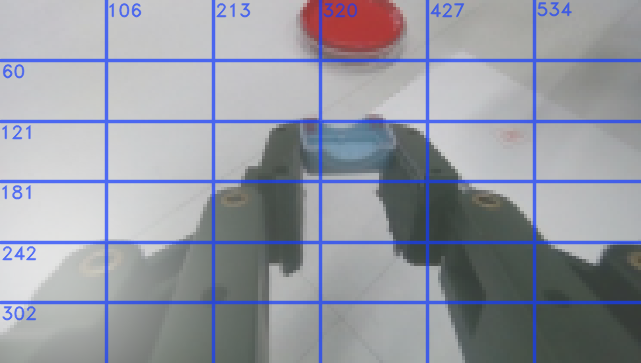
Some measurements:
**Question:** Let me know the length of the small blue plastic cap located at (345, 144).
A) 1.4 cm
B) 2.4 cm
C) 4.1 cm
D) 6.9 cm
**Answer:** B)

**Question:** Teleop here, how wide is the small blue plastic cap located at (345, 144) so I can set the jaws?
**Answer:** 1.2 cm

